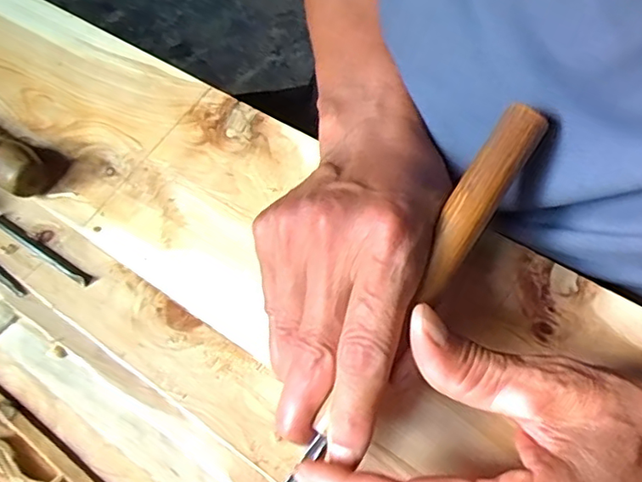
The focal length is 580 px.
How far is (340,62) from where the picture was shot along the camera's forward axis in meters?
0.329

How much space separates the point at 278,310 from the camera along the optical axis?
0.836ft

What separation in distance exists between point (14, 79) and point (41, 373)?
0.224 m

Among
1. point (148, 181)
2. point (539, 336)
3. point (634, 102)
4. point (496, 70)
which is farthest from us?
point (148, 181)

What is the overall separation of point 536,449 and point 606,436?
0.024 meters

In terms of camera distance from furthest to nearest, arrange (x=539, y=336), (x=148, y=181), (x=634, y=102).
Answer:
(x=148, y=181) > (x=539, y=336) > (x=634, y=102)

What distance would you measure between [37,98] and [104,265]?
14.5 cm

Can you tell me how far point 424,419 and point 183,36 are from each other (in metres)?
1.189

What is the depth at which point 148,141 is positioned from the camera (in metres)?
0.369

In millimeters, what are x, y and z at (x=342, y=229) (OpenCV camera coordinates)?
(9, -5, 227)

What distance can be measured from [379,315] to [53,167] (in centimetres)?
24.4

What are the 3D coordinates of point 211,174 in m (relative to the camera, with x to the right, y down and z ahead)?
(-0.066, -0.041, 0.351)

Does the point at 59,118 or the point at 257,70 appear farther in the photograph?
the point at 257,70

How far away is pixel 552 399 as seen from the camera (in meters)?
0.211

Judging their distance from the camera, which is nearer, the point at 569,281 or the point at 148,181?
the point at 569,281

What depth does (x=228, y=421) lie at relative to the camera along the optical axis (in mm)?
283

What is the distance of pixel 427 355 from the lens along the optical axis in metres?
0.215

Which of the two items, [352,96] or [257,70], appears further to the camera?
[257,70]

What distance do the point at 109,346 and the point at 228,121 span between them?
15.4 cm

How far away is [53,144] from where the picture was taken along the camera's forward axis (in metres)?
0.377

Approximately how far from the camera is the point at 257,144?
358 millimetres

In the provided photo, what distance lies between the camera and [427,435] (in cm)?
27.5

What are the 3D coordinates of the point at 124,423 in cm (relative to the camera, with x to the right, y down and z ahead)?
(-9.4, 8.7, 28.1)
